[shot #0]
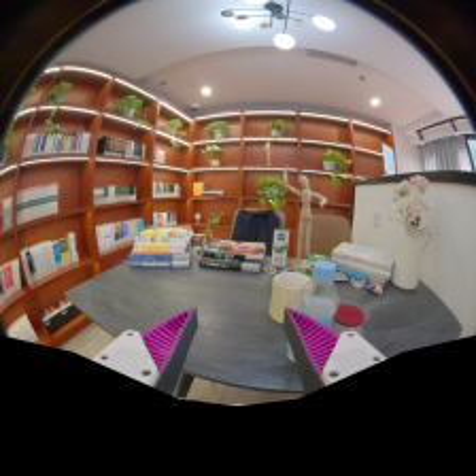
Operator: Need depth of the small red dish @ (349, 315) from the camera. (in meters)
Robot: 0.35 meters
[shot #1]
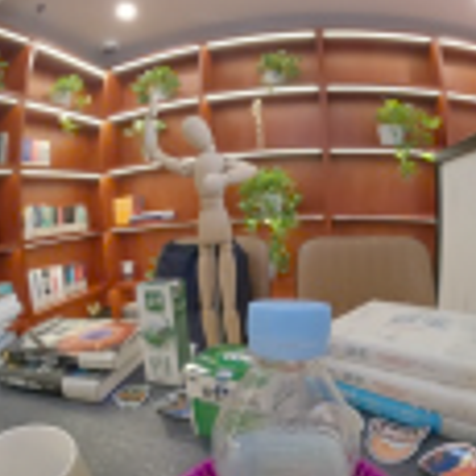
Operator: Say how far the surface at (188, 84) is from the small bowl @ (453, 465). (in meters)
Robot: 2.73 meters
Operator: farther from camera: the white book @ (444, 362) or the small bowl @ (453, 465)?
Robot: the white book
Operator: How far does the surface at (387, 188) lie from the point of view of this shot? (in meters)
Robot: 2.24 meters
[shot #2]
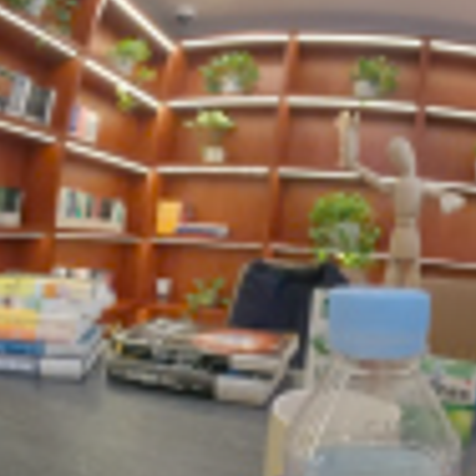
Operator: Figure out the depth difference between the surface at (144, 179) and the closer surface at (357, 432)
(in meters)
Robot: 2.81 meters
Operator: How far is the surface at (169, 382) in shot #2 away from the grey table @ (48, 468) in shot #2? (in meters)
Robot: 0.23 meters
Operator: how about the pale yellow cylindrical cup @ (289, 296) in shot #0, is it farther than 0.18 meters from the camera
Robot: yes
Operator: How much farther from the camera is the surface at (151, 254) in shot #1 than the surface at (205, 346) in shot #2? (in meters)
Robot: 2.16 meters
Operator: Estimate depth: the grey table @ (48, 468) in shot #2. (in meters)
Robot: 0.30 meters
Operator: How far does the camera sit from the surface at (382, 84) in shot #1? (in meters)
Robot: 2.03 meters
